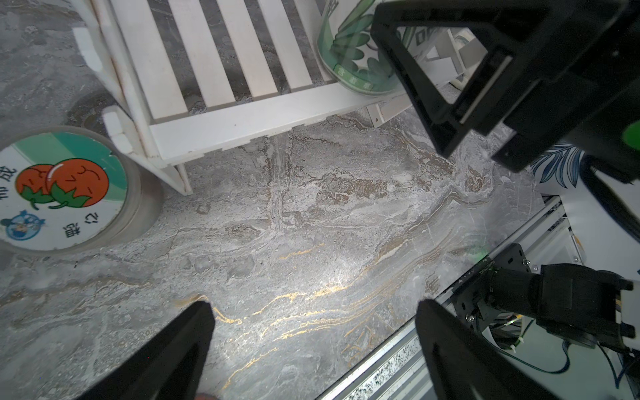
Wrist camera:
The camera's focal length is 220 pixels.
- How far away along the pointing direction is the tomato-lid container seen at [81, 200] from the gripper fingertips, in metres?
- 0.070m.
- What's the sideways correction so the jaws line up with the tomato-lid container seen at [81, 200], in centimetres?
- Left 16.0cm.
